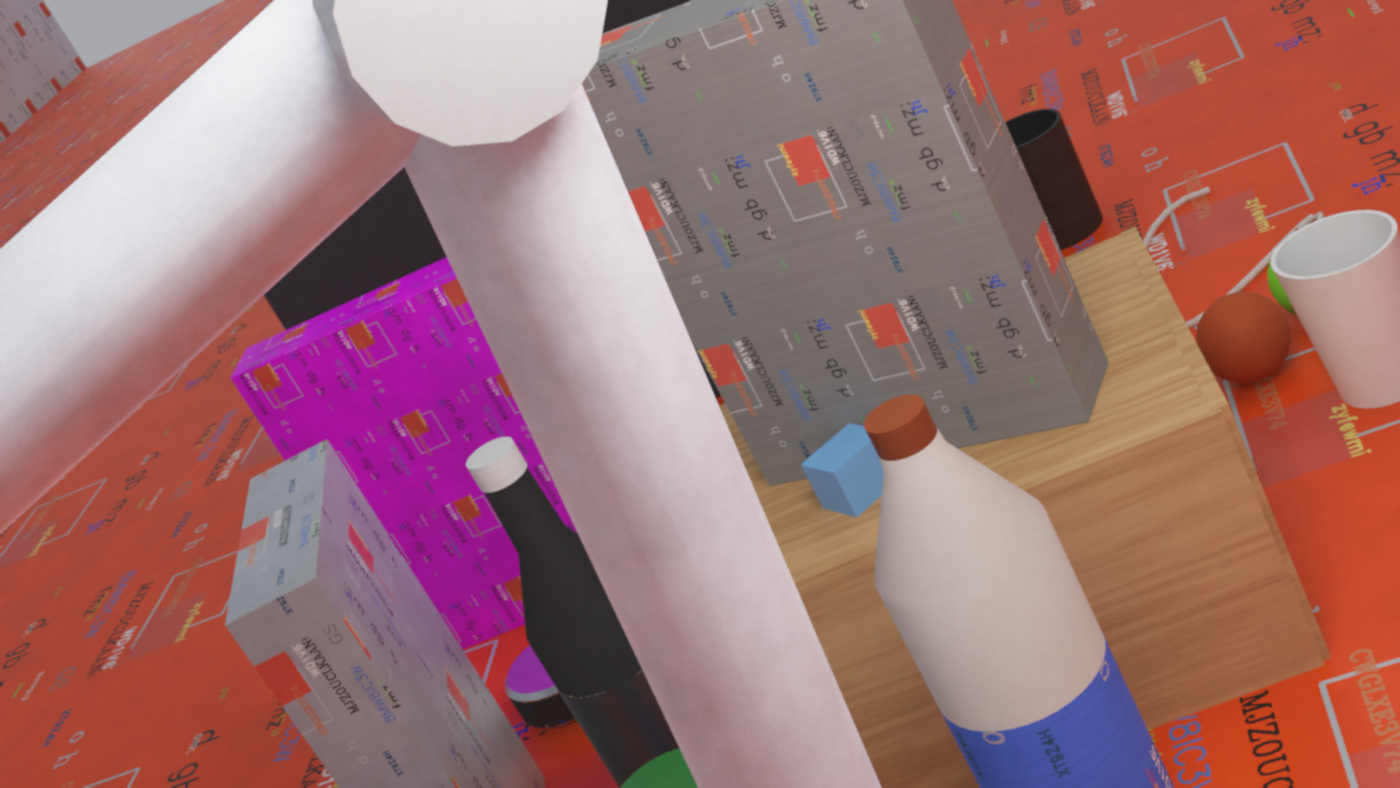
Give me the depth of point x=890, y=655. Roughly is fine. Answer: 42 in.
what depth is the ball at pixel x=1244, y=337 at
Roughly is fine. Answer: 52 in.
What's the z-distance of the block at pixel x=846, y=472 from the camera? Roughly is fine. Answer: 42 in.
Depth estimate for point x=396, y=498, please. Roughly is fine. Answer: 59 in.
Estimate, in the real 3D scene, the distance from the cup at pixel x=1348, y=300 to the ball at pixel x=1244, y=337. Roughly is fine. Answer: 4 in.
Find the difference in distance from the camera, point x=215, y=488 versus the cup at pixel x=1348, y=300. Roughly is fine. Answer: 37 in.
